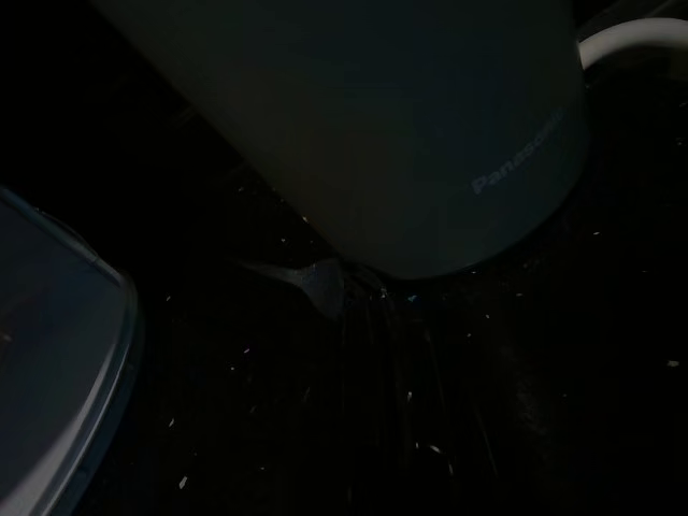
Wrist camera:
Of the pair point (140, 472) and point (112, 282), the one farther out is point (112, 282).
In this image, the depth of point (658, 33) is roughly 12 cm.
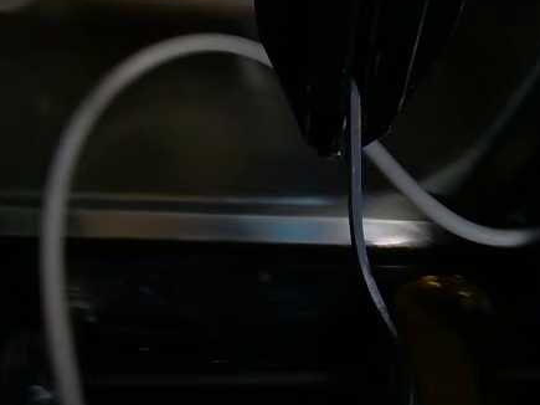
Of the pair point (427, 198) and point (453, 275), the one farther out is point (453, 275).
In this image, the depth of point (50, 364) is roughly 28 cm.
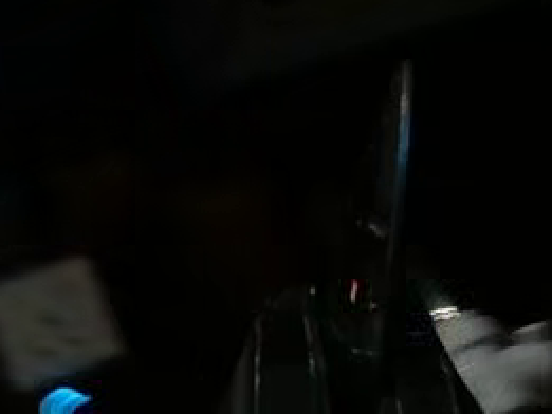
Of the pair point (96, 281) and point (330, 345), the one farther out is point (96, 281).
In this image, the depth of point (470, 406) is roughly 8 cm.
